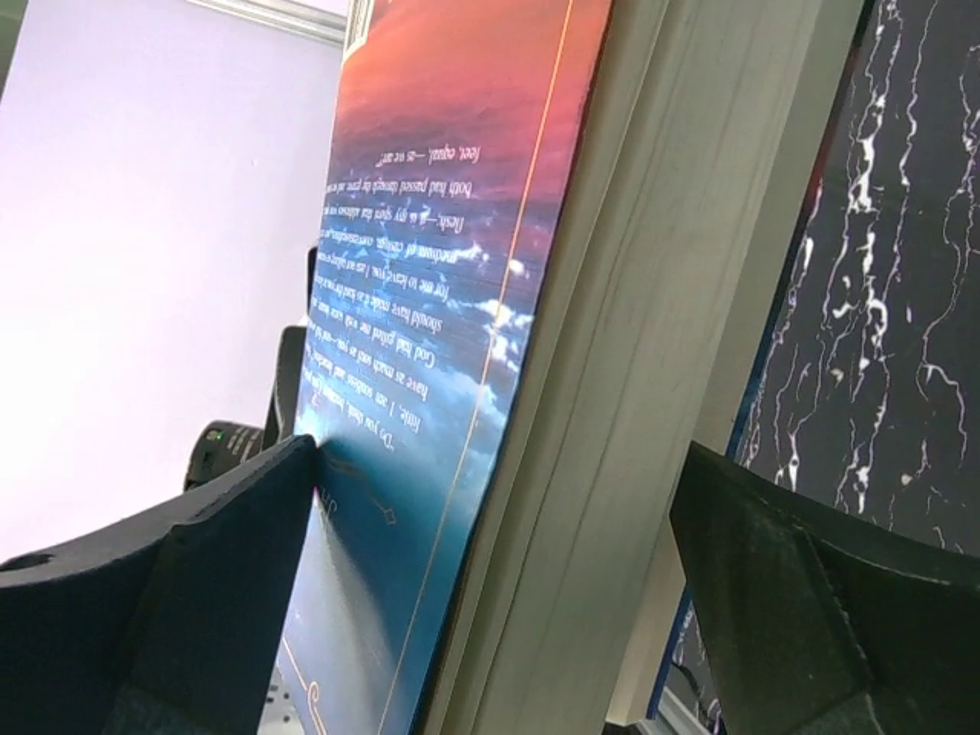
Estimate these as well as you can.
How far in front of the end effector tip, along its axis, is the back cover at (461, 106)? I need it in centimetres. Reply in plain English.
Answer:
The approach depth from the fingertips to the back cover is about 2.8 cm.
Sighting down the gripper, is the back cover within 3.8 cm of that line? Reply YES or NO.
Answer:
NO.
